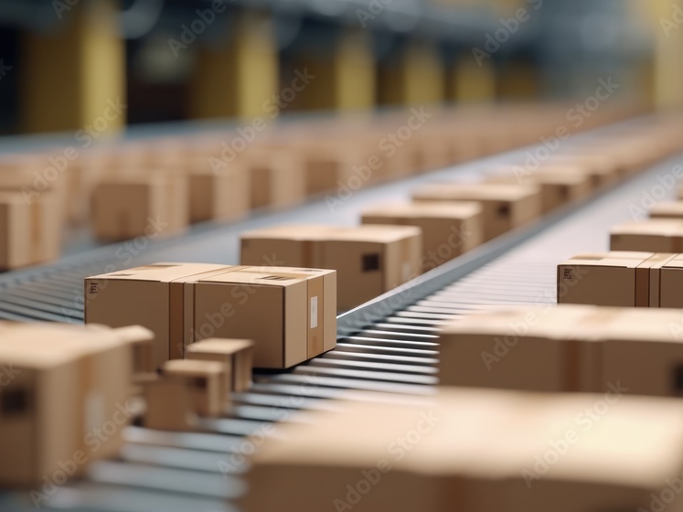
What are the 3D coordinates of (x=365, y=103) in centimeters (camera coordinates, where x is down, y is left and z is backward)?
(-329, -51, -2567)

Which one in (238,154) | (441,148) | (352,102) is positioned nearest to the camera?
(238,154)

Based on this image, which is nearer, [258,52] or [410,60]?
[258,52]

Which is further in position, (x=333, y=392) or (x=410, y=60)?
(x=410, y=60)

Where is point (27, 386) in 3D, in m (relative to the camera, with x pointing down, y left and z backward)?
(0.35, 0.85, -3.18)

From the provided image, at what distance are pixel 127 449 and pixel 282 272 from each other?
1425 millimetres

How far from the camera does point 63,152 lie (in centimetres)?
1298

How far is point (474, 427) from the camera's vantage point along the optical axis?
267 centimetres

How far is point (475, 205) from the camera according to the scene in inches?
335

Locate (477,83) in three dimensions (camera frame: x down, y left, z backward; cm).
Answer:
(-491, -388, -3391)

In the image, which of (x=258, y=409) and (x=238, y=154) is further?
(x=238, y=154)

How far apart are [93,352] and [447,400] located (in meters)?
1.06

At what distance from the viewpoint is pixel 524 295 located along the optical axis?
20.7 ft

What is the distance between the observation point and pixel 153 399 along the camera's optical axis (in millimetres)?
3831

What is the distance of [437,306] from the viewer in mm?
6013

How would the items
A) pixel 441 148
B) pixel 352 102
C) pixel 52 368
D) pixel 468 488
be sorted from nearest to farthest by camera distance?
pixel 468 488 < pixel 52 368 < pixel 441 148 < pixel 352 102

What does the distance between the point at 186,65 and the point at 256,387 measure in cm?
1733

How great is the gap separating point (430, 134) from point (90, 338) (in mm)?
14187

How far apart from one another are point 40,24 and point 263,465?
1455 cm

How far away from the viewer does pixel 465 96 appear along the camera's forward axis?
33181 mm

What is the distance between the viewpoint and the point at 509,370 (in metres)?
3.66

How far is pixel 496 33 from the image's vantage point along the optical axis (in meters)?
32.1

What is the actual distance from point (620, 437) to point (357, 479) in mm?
579
